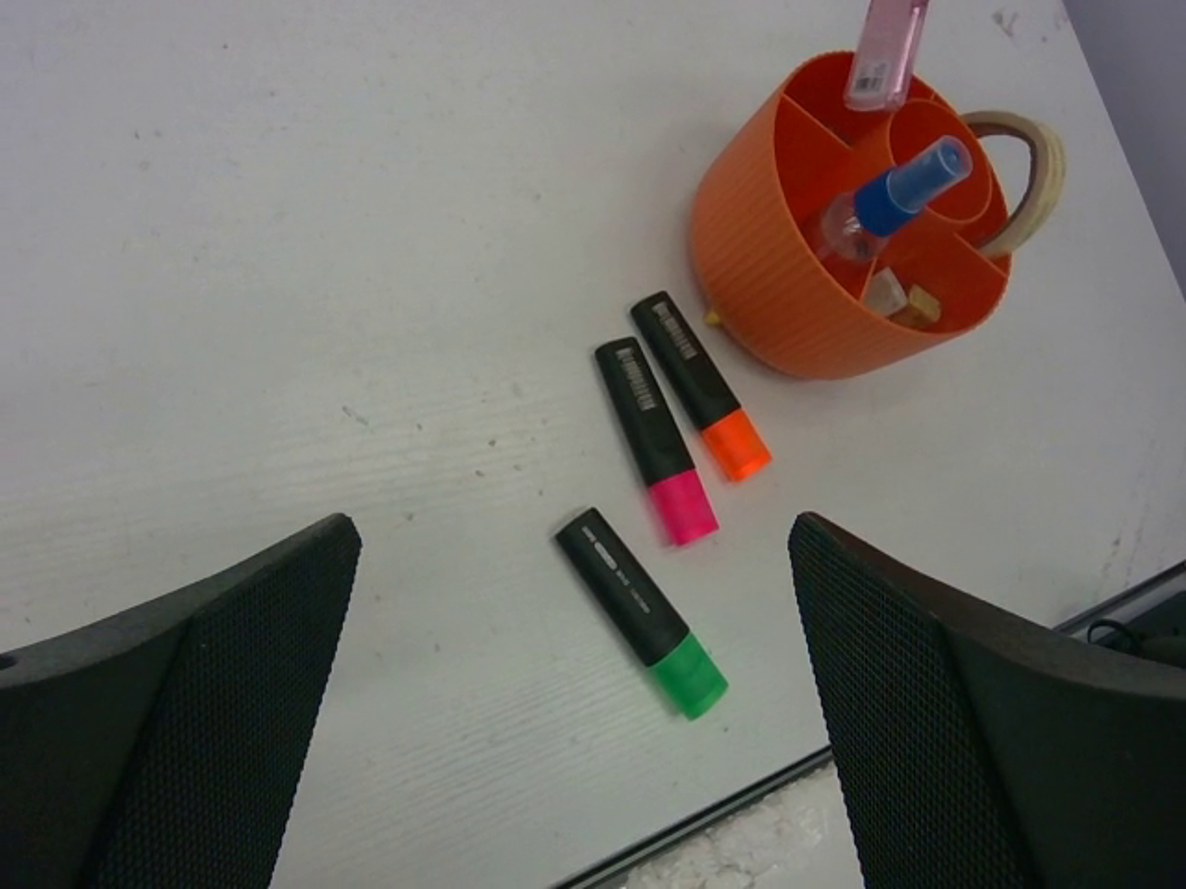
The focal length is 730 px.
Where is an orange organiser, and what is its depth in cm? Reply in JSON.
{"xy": [805, 149], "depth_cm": 34.3}
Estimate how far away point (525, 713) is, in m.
0.307
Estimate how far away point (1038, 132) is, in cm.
33.4
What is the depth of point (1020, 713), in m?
0.070
